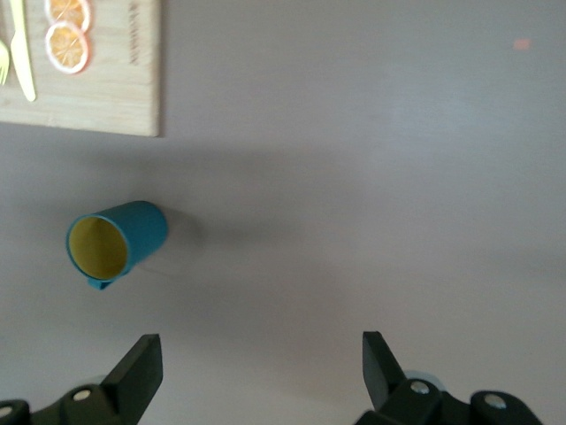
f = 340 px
Q1. What's the straight-line gap from fingertip to the cup at pixel 110,239?
A1. Something like 35.8 cm.

Q2. Estimate the distance from the fingertips to the cutting board at pixel 112,97.
A2. Estimated at 39.4 cm.

